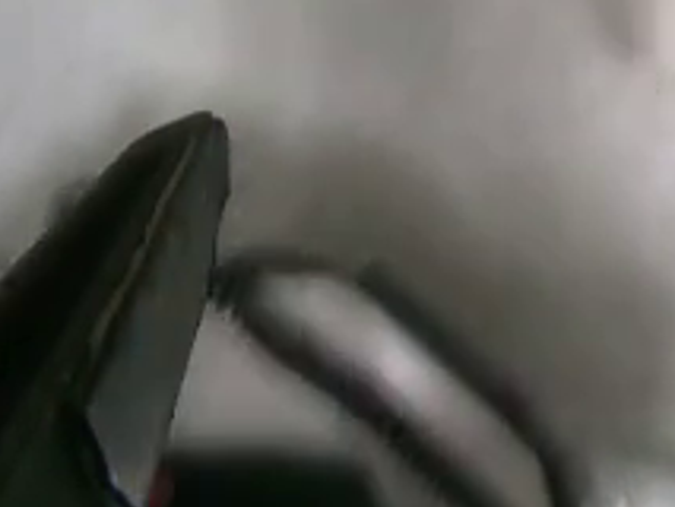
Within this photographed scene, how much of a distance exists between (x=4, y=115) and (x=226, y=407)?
42.2 cm

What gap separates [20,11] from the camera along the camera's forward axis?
0.90 metres

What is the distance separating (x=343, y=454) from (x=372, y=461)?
16 mm

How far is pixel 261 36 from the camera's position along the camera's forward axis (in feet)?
2.74

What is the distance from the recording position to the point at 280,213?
83.4cm

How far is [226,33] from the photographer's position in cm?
84.5

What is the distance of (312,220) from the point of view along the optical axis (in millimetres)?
825

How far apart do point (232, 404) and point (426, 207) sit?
26.0 cm

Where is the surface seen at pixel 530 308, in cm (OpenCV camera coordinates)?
(14.4, 4.1, 77.0)

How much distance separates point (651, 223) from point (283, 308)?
0.31 meters

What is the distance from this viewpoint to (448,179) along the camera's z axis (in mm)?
786

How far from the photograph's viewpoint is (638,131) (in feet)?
2.42

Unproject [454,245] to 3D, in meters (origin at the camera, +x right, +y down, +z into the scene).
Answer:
(0.090, -0.007, 0.787)

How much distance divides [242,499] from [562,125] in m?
0.35

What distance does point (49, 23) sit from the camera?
0.89 metres

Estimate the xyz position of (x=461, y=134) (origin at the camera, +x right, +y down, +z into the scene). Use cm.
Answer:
(9.4, -9.0, 78.3)

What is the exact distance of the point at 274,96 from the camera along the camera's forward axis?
0.83 metres
